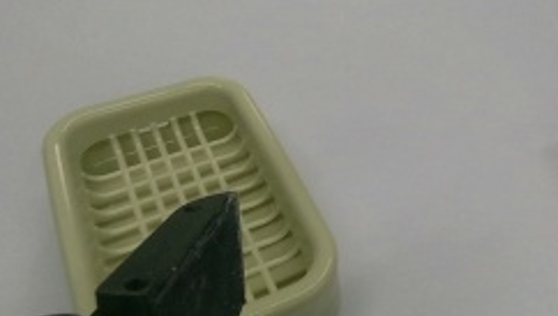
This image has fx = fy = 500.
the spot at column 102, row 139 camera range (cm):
22.9
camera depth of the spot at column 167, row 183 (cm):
22.1
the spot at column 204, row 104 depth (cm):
23.7
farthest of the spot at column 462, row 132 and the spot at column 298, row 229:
spot at column 462, row 132
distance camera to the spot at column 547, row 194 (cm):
21.8
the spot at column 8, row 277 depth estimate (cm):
21.1
